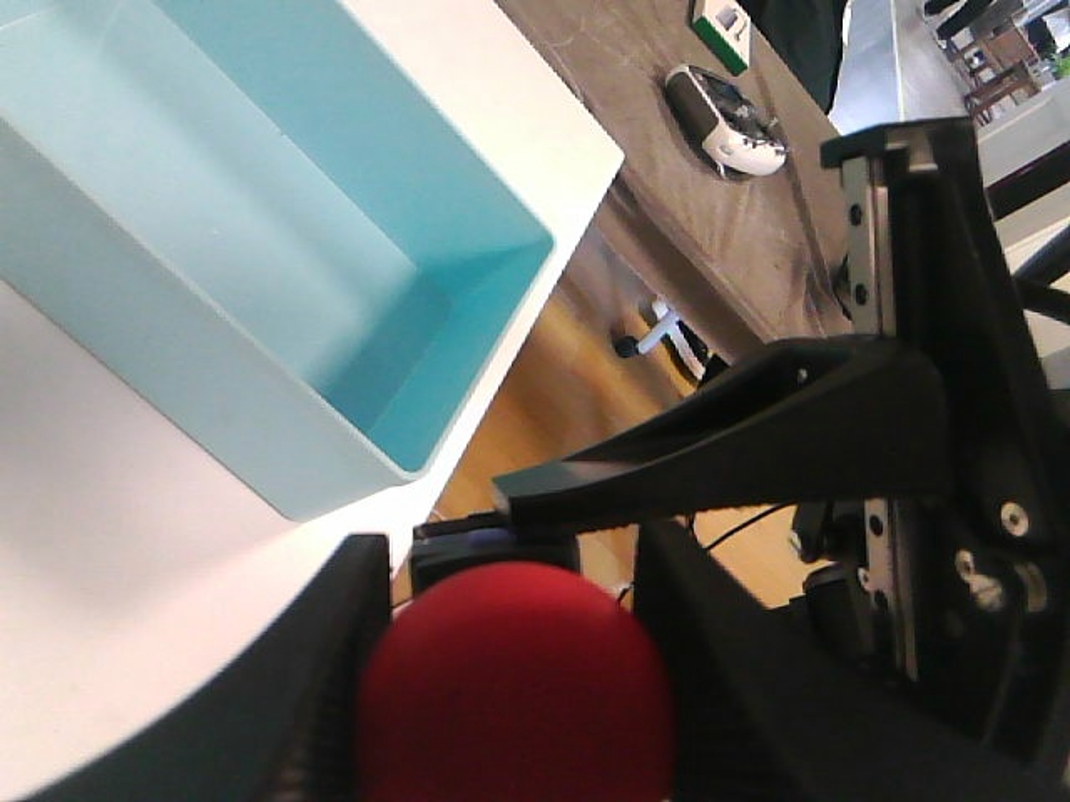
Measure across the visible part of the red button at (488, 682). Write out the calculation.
Physical span ~ 3.6 cm
Opposite edges: (361, 682), (666, 682)
Span in pixels = 666 - 361 = 305 px
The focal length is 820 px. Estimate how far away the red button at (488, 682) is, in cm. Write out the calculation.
Distance = focal length * physical span / span in pixels = 820 * 3.6 / 305 = 9.7 cm
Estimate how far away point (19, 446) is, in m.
0.36
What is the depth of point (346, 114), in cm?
54.3
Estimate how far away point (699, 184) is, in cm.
114.0
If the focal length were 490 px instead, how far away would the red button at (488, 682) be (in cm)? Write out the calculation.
Distance = focal length * physical span / span in pixels = 490 * 3.6 / 305 = 5.8 cm
